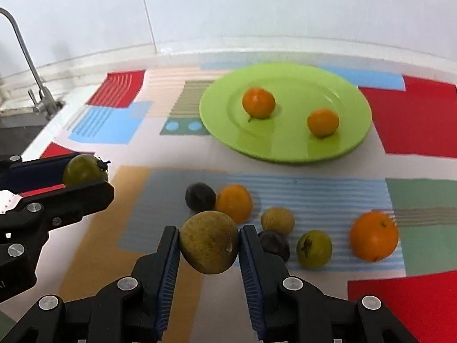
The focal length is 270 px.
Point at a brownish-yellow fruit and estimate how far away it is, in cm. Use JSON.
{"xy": [208, 239], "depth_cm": 10.3}
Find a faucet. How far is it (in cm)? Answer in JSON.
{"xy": [47, 104], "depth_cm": 44.6}
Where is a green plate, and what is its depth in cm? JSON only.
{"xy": [300, 89], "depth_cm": 35.5}
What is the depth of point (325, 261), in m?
0.171
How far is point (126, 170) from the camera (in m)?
0.294
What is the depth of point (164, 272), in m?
0.083
